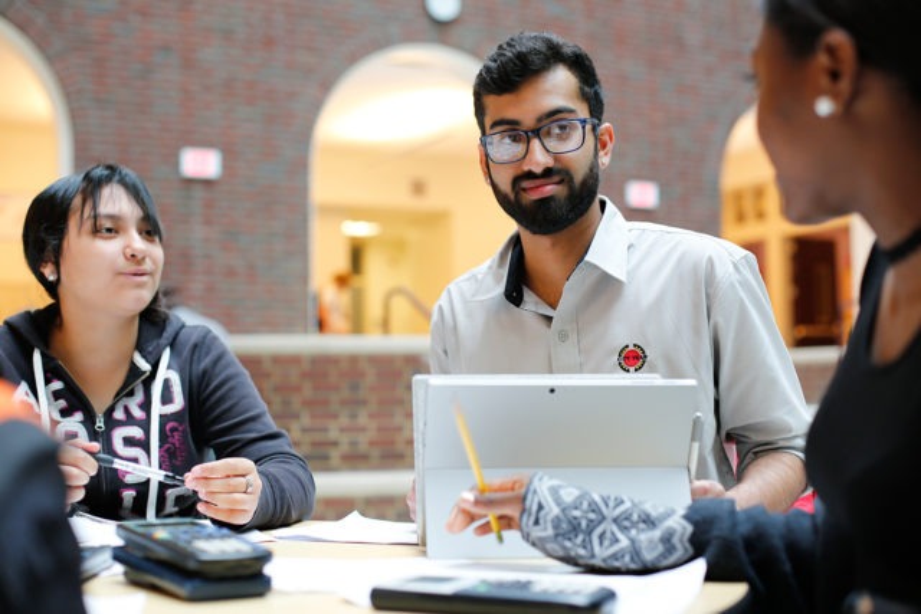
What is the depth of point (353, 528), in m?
1.790
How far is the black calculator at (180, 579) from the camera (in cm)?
123.1
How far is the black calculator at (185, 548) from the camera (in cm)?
127.1
